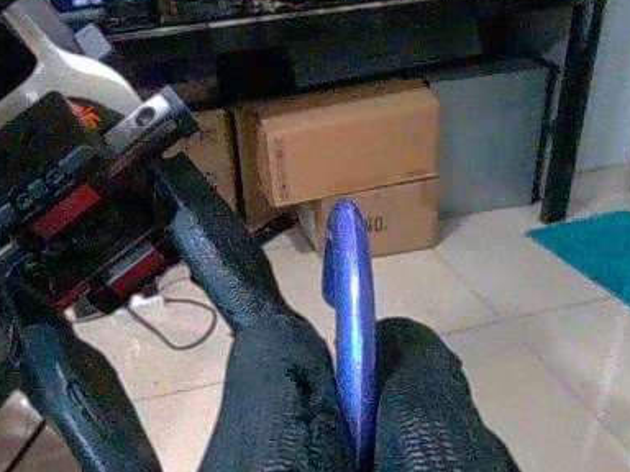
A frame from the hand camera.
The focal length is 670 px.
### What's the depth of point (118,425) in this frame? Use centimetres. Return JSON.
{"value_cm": 14.1}

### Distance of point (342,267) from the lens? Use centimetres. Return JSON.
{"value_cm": 8.4}

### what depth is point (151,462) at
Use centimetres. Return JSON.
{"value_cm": 13.9}

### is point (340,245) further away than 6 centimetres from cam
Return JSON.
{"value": true}

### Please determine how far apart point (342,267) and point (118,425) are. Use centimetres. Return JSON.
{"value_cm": 8.2}

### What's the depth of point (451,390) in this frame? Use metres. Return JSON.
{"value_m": 0.075}

